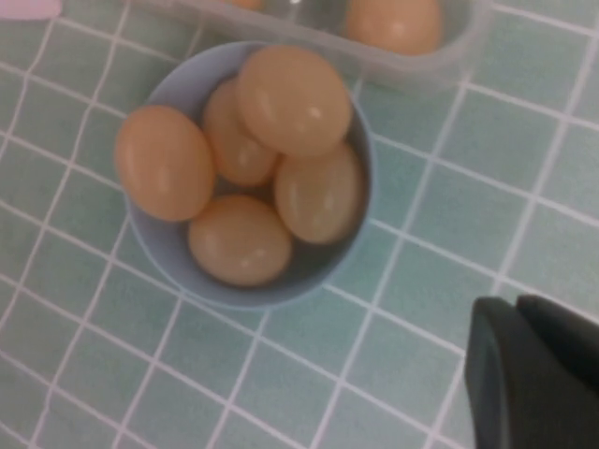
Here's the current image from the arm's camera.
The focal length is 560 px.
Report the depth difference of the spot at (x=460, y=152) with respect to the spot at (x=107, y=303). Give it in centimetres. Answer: My estimate is -4.7cm.
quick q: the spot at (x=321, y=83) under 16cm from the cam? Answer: no
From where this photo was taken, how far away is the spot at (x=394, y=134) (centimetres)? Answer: That's 28.3cm.
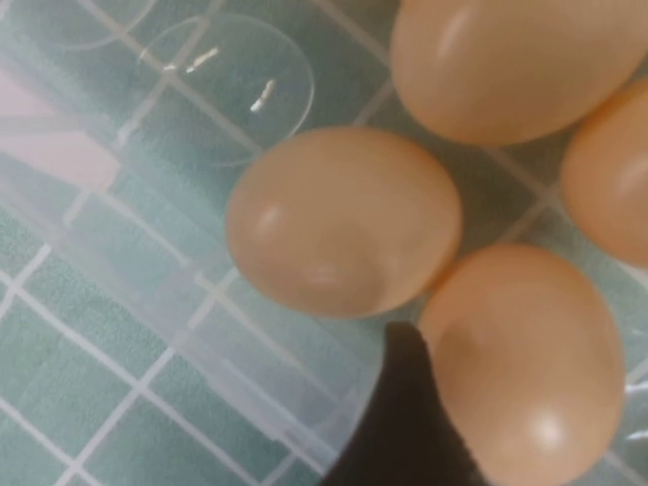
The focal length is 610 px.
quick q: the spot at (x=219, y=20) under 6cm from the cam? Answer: no
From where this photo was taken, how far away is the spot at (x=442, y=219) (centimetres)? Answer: That's 12.3cm.
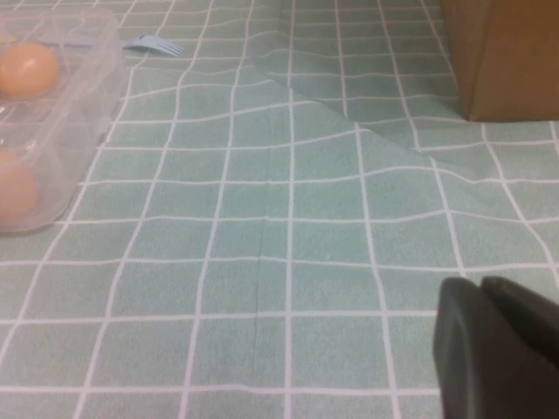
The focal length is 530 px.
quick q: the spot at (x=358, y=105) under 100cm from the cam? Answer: yes
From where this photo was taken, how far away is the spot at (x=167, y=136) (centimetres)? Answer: That's 39.7cm.
